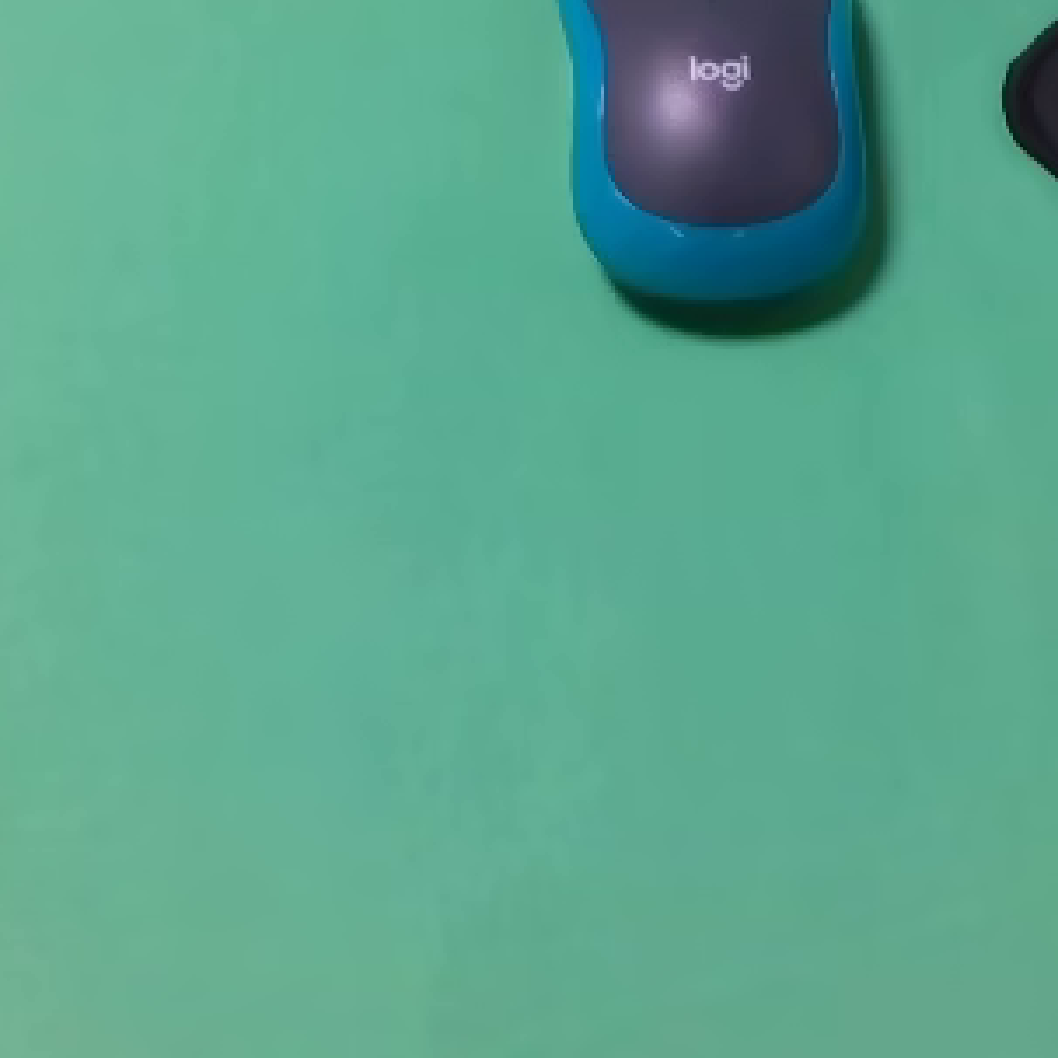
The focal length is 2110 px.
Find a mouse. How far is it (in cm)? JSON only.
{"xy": [703, 1], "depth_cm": 39.3}
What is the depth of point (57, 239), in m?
0.407
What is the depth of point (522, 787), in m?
0.354
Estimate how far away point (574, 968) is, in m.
0.339
